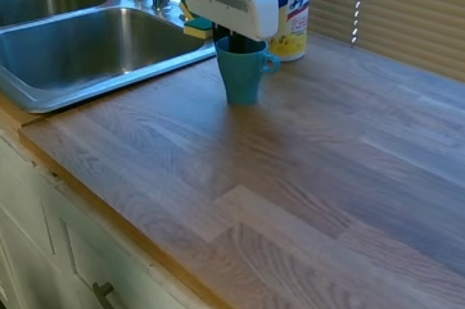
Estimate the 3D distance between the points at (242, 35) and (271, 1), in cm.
8.9
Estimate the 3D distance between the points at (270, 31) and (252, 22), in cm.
2.9
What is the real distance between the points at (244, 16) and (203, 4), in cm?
10.9
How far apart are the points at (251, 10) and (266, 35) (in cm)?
4.1
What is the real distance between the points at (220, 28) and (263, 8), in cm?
12.4
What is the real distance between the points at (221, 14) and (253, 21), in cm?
8.1
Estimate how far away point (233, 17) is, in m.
0.767
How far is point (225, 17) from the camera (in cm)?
78.3
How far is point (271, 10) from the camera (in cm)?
72.3
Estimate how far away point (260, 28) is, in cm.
72.3
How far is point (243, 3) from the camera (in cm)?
73.9
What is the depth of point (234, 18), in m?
0.765
